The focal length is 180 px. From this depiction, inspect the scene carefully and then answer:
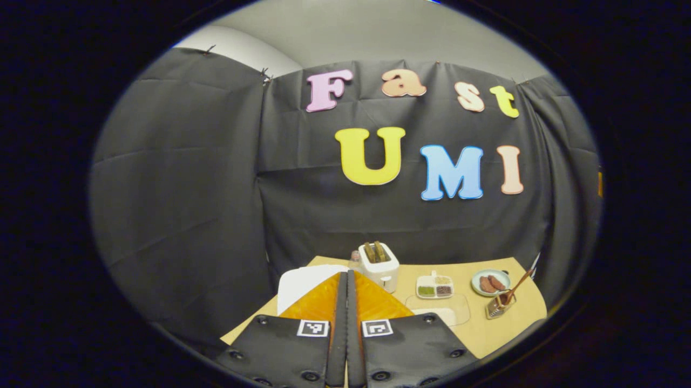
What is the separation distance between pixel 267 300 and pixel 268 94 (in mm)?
1784

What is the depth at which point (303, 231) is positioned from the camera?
104.8 centimetres

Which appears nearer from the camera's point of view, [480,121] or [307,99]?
[480,121]

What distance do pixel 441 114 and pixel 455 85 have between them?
12.07 inches

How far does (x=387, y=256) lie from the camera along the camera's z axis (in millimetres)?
676

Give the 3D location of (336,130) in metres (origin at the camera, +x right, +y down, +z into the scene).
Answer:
(-0.062, -0.427, 0.917)

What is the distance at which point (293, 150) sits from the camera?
986mm

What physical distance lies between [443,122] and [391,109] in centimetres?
30.7

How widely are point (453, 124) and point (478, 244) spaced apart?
835 millimetres

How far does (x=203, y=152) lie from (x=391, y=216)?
109.1 cm

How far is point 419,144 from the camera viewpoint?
2.689 ft

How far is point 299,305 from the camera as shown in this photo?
8.0 centimetres

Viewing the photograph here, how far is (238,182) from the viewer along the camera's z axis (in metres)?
0.887

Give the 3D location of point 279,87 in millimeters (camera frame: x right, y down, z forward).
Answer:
(-511, -937, 979)

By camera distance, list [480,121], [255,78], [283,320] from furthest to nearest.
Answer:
[255,78] > [480,121] > [283,320]

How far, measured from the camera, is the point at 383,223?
36.77 inches

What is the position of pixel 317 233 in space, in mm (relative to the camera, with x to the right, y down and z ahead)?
(-184, 263, 1030)

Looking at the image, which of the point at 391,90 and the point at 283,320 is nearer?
the point at 283,320

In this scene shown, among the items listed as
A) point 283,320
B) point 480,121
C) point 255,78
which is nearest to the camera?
point 283,320

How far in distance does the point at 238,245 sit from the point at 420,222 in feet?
3.541

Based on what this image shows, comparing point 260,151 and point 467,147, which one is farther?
point 260,151

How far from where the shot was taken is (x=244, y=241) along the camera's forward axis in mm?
907

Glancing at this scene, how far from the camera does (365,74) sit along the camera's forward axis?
81.7 centimetres
